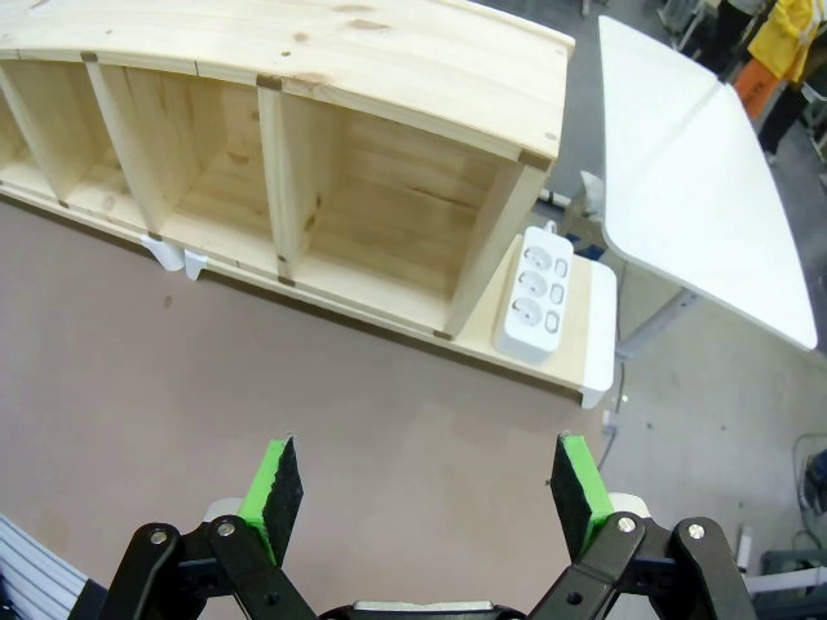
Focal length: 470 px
Input: To be centred horizontally in the shot, must the riser move to the right or to the left?
Output: left
Input: what's the camera-frame offset from the riser at (597, 373) to the white power strip at (534, 295) (left/right, up/down, forward/back)?
Output: 8.6 cm to the left; 9.6 cm up; 0.8 cm back
Input: In the robot's view, is the white power strip wider than 3 cm? (yes/no)
Output: yes
